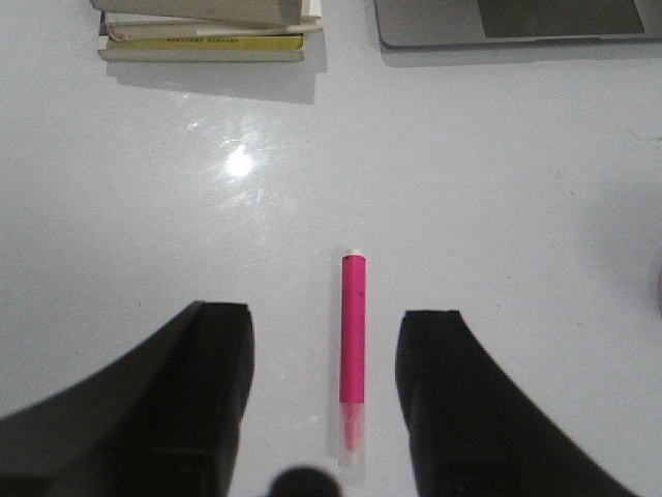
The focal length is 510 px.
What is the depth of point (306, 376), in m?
0.322
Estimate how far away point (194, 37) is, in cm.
38.4
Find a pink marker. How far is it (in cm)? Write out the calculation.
Location: (353, 349)
Edges: (351, 466), (353, 251)
Size in pixels = sqrt((353 - 351)**2 + (466 - 251)**2) = 215 px
Physical size ~ 13.1 cm
Distance from the camera = focal length * physical size / size in pixels = 510 * 13.1 / 215 = 31.1 cm
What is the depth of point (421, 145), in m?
0.385
